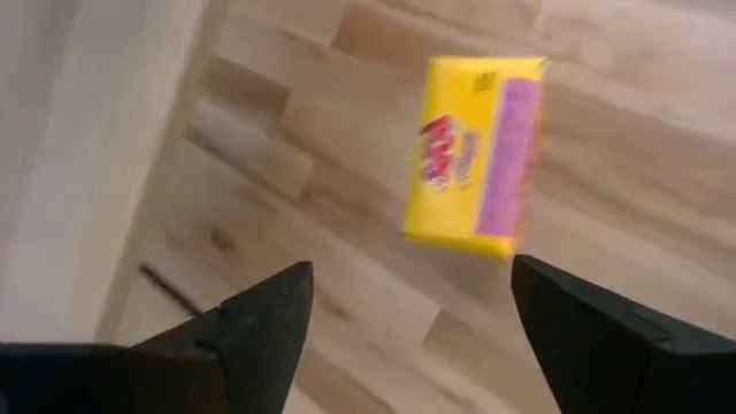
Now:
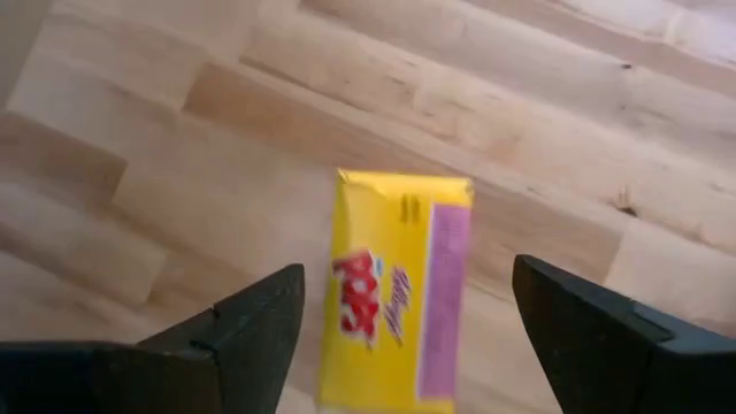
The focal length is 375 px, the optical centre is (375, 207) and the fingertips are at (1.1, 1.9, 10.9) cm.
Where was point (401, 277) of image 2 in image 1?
[471, 136]
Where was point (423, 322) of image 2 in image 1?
[486, 171]
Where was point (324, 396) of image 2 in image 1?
[405, 229]
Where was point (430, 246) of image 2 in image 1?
[497, 111]
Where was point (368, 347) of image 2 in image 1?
[441, 193]
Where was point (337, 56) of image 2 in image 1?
out of view
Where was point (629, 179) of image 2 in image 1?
out of view
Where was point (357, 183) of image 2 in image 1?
[445, 65]
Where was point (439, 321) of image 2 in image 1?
[501, 171]
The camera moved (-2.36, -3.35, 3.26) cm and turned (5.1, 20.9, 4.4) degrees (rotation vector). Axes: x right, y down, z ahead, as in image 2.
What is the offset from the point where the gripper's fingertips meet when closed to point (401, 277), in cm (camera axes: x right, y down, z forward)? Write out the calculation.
Match in image 1: (471, 136)
Lens distortion: small
Without the rotation = (471, 136) rotated by (-5.1, -20.9, -4.4) degrees = (327, 170)
Parallax in y = 170 - 277 = -107 px
Pixels from centre = 170 - 207 = -37 px
Depth = (focal length × move down - pixels from centre × move ahead) / parallax = (375 × (-3.35) - (-37) × 3.26) / (-107) = (-1256.25 - (-120.62)) / (-107) = -1135.63 / (-107) = 10.6 cm
Right of the camera = (x - centre x) × depth / focal length = (401 - 375) × 10.6 / 375 = 0.7 cm
Down from the camera = (y - centre y) × depth / focal length = (277 - 207) × 10.6 / 375 = 2.0 cm
From the fingertips = (right, down, depth) - fingertips = (0.7, 2.0, 10.6) - (1.1, 1.9, 10.9) = (-0.4, 0.1, -0.3) cm
Would closing now pinch that exact spot? yes
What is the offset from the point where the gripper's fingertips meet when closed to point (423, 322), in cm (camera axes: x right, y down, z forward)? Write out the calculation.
Match in image 1: (486, 171)
Lens distortion: small
Without the rotation = (486, 171) rotated by (-5.1, -20.9, -4.4) degrees = (344, 203)
Parallax in y = 203 - 322 = -119 px
Pixels from centre = 203 - 207 = -4 px
Depth = (focal length × move down - pixels from centre × move ahead) / parallax = (375 × (-3.35) - (-4) × 3.26) / (-119) = (-1256.25 - (-13.04)) / (-119) = -1243.21 / (-119) = 10.4 cm
Right of the camera = (x - centre x) × depth / focal length = (423 - 375) × 10.4 / 375 = 1.3 cm
Down from the camera = (y - centre y) × depth / focal length = (322 - 207) × 10.4 / 375 = 3.2 cm
From the fingertips = (right, down, depth) - fingertips = (1.3, 3.2, 10.4) - (1.1, 1.9, 10.9) = (0.2, 1.3, -0.5) cm
Would closing now pinch that exact spot? maybe
